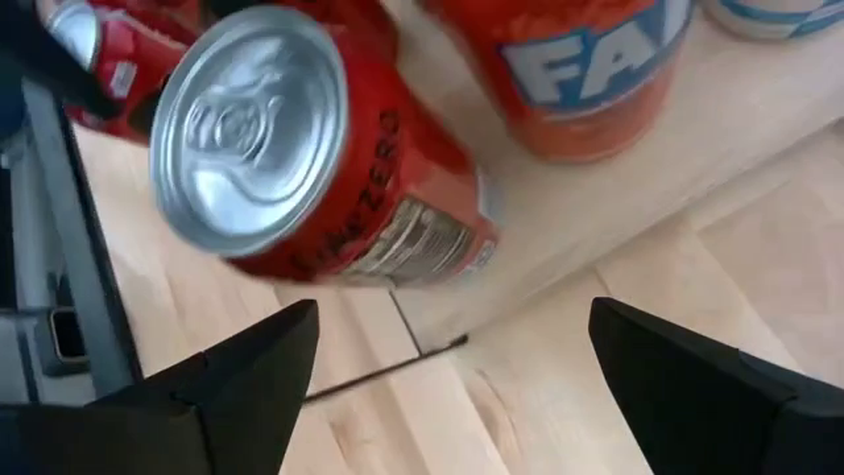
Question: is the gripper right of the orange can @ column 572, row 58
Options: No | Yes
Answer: No

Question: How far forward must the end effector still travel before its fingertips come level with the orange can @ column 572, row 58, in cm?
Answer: 1.1cm

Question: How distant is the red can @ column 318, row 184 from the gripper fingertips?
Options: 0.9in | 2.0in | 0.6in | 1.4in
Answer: 2.0in

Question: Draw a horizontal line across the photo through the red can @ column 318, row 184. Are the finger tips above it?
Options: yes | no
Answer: no

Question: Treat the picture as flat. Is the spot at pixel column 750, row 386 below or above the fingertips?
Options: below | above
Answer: below

